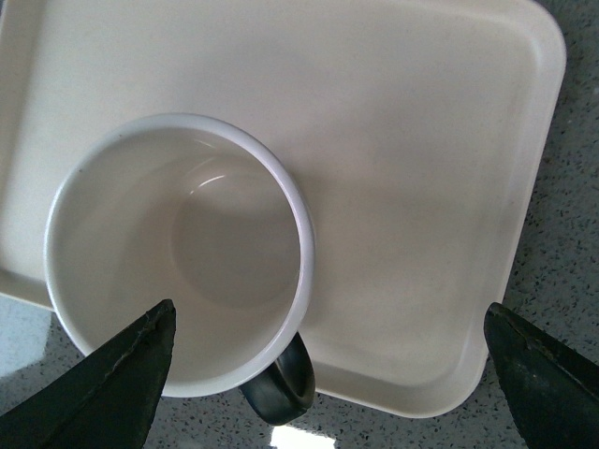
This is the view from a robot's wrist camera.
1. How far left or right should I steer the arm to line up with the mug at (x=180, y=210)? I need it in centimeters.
left by 7.6 centimeters
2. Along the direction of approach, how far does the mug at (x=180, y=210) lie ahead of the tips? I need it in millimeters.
112 millimeters
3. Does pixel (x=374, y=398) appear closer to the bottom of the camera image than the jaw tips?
yes
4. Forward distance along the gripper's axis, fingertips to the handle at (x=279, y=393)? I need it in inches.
0.4 inches
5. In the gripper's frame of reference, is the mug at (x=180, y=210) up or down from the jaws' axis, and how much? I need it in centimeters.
down by 2.7 centimeters
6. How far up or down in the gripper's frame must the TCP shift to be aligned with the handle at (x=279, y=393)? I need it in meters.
down by 0.049 meters
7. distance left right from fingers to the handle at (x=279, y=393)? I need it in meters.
left by 0.015 meters
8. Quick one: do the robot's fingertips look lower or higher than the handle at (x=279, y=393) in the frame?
higher
